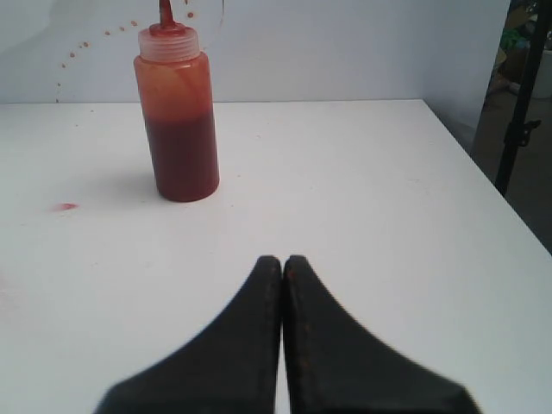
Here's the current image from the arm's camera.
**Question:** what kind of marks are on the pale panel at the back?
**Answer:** small reddish-brown spots

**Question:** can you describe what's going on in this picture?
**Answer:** a clear squeeze bottle of red sauce stands on a mostly empty white surface, with a pale panel behind it. there are reddish spots on the panel and a small smear on the surface. dark gripper fingers reach in from the bottom, and a dark pole is visible off to the right.

**Question:** Check whether the distance from the camera to the bottle at <177, 113> is below 90 centimeters. Return JSON.
**Answer:** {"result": true}

**Question:** Compute the depth of the dark stand at <522, 103> in camera coordinates. Answer in centimetres. Roughly is fine. Return JSON.
**Answer:** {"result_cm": 71}

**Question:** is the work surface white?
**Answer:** yes, the work surface is white.

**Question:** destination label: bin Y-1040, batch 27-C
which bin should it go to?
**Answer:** it should go to bin Y-1040.

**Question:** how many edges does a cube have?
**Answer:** twelve edges

**Question:** Next, the distance between the bottle at <177, 113> and the dark stand at <522, 103>. Answer in centimetres. Roughly is fine. Return JSON.
**Answer:** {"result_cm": 58}

**Question:** Let me check the distance from point <432, 197> to point <54, 104>. Answer in centimetres. Roughly is fine. Return JSON.
**Answer:** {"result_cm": 59}

